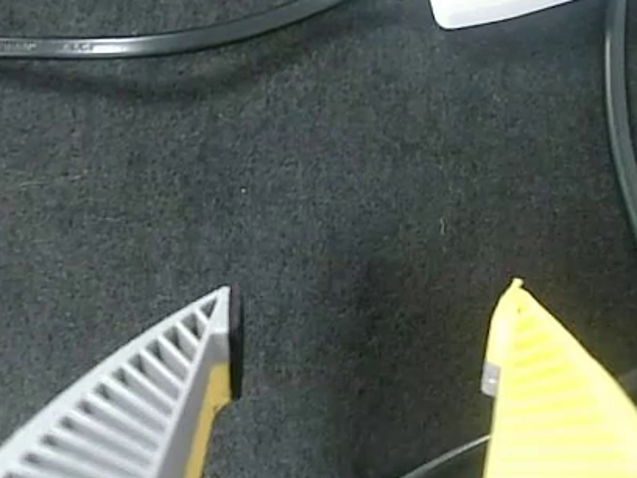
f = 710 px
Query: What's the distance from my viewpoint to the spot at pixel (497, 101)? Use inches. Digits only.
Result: 6.5
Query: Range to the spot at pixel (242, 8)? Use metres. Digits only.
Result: 0.172
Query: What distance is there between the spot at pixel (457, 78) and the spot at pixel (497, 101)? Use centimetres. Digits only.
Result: 1.1
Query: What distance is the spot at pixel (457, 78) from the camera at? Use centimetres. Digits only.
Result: 16.7
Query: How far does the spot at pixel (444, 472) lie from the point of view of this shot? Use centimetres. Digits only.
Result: 15.7
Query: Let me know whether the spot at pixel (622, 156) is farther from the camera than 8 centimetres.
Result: Yep
